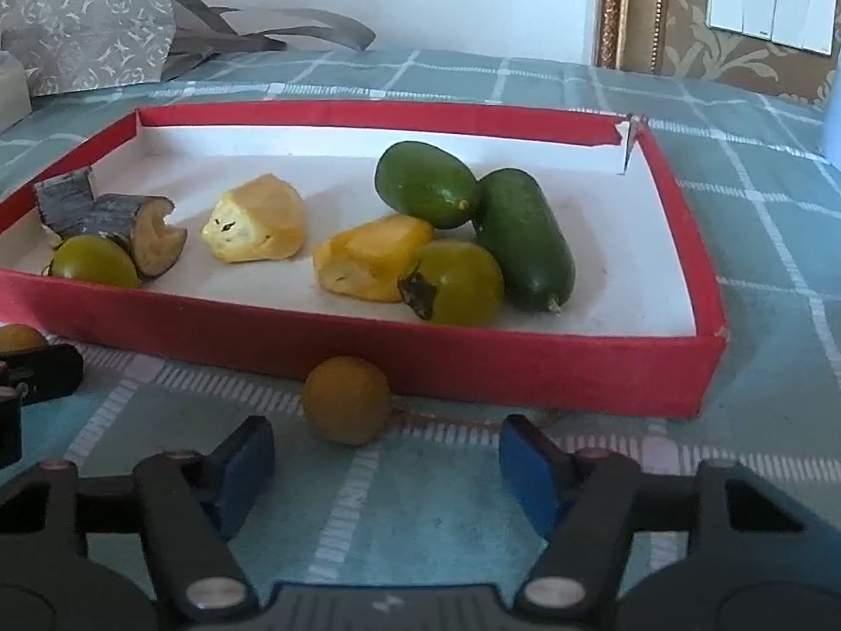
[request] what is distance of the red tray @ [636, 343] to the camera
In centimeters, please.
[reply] 15
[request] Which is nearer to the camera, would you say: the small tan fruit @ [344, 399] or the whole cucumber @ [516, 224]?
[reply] small tan fruit
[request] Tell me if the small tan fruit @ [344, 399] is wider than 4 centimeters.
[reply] No.
